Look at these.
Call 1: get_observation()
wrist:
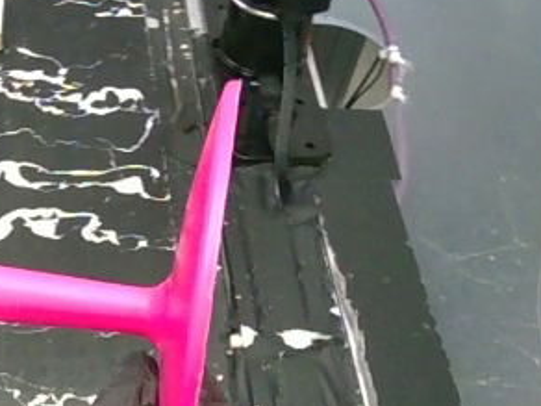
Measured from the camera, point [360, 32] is 25.4 inches away.
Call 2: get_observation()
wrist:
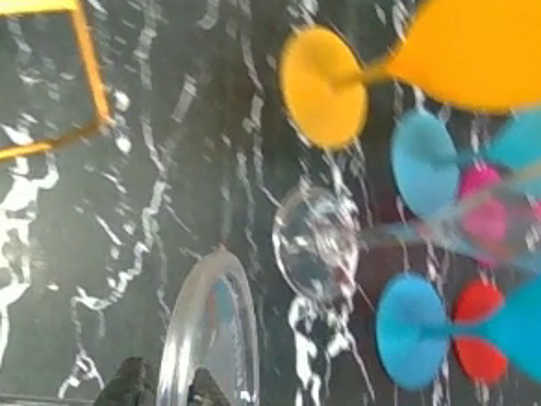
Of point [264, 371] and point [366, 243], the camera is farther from point [366, 243].
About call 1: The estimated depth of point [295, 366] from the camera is 17.8 inches.
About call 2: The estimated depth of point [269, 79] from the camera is 18.8 inches.
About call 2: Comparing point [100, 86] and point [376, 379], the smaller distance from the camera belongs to point [100, 86].
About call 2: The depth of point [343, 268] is 19.8 inches.
